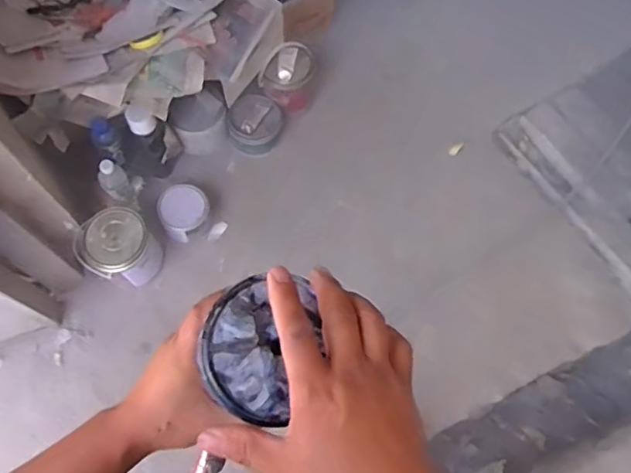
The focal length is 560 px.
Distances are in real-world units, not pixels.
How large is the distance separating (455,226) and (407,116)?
0.36m

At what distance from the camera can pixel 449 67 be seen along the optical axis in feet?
6.23

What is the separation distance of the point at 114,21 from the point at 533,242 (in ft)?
4.10

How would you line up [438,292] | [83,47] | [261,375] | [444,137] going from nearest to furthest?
1. [261,375]
2. [83,47]
3. [438,292]
4. [444,137]

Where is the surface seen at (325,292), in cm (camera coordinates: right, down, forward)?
(0.7, 3.7, 36.7)

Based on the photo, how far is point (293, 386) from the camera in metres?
0.32

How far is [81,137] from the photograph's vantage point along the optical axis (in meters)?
1.44

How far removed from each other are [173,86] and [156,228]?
0.38 metres

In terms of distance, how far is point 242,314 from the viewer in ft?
1.21

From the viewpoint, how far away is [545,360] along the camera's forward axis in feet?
4.81

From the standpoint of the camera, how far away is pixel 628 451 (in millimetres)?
1332

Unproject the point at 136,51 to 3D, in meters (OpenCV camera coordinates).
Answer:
(-0.416, -0.430, 1.296)

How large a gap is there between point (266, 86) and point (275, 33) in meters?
0.15

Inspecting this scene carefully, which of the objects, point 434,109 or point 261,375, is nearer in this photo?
point 261,375

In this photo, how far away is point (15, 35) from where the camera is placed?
4.118ft

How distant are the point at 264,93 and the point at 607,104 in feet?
3.46

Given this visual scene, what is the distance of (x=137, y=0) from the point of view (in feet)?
4.02

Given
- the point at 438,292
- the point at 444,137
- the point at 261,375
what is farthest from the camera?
the point at 444,137

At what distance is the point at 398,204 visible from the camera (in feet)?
5.24

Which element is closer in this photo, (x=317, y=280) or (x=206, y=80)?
(x=317, y=280)

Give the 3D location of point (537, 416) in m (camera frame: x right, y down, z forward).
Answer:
(0.617, 0.501, 1.547)

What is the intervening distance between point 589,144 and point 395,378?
158.9 centimetres

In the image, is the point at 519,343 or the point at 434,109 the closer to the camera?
the point at 519,343
